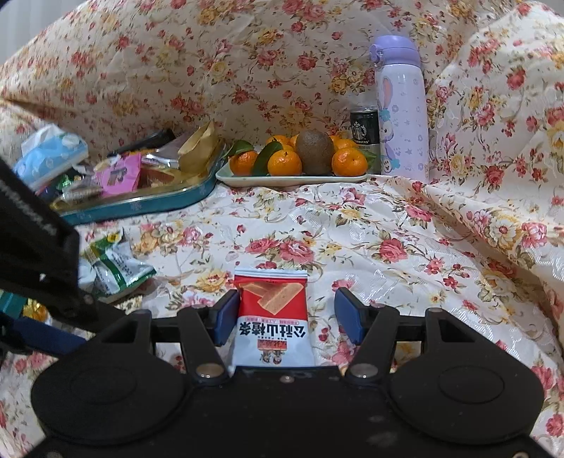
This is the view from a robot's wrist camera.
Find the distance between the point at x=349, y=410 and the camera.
The depth is 4 centimetres.

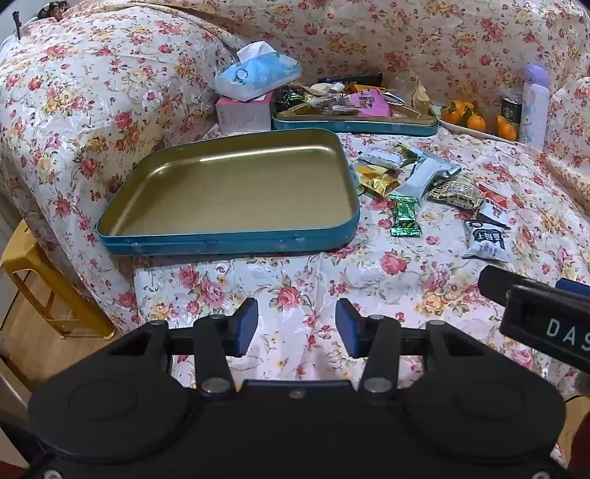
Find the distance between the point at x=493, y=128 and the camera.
The depth is 42 centimetres.

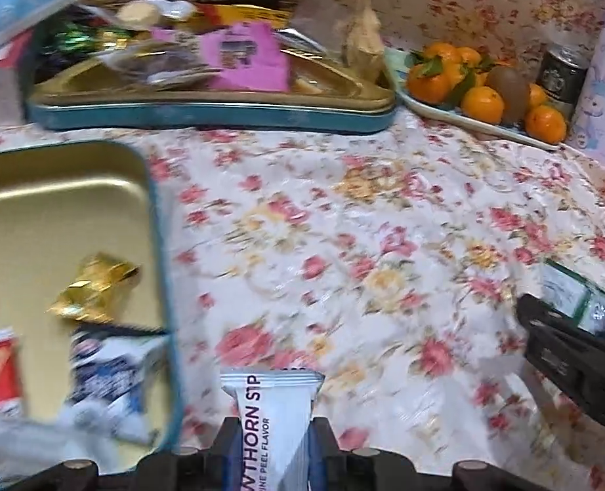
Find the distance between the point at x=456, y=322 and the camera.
The depth is 28 centimetres.

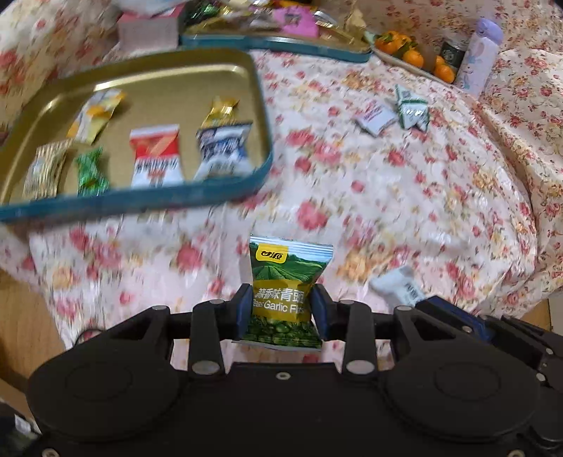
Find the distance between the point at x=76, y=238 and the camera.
The depth is 18 centimetres.

